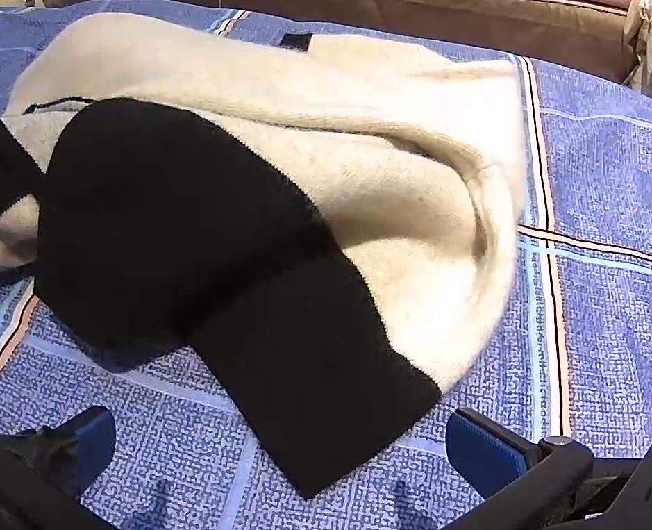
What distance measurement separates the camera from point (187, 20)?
1.589 feet

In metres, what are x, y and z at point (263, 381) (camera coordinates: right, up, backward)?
(-0.029, -0.055, -0.238)

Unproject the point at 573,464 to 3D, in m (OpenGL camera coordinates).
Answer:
(0.045, -0.035, -0.081)

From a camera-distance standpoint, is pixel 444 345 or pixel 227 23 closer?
pixel 444 345

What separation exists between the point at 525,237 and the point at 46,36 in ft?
1.667

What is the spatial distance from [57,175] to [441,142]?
0.204 m

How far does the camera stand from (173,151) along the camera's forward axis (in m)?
0.224

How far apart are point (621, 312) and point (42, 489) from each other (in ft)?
1.029

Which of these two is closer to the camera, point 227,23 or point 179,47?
point 179,47

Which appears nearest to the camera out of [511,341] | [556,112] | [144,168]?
[144,168]

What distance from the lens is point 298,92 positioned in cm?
29.9

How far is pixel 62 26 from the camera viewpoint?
0.476 m

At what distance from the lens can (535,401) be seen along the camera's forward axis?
24.4 cm

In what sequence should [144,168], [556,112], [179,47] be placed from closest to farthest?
[144,168]
[179,47]
[556,112]

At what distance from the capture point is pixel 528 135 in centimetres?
38.3

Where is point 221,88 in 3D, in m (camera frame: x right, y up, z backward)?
(-0.059, 0.103, -0.285)

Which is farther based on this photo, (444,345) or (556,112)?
(556,112)

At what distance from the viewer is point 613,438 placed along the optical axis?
0.226m

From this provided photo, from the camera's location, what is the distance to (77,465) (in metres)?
0.097

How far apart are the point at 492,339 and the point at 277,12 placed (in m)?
0.738

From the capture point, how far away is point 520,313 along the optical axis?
0.923 feet

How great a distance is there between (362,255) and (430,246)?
40 mm

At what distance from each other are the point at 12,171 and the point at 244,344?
0.497 feet
